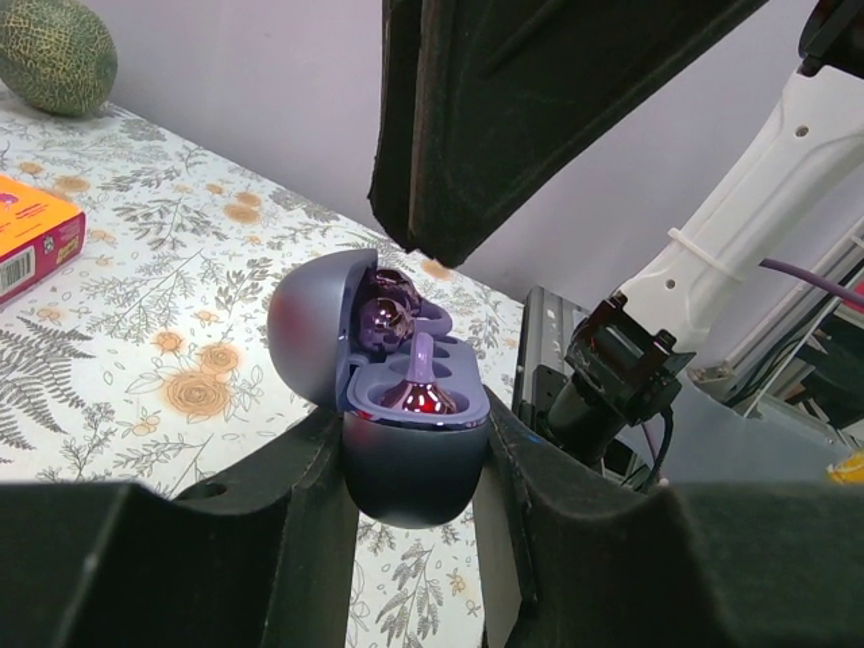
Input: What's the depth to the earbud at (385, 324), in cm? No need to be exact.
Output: 11 cm
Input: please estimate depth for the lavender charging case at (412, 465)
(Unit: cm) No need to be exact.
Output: 9 cm
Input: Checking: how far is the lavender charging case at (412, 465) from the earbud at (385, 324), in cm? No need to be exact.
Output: 3 cm
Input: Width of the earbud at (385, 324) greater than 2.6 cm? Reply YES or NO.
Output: NO
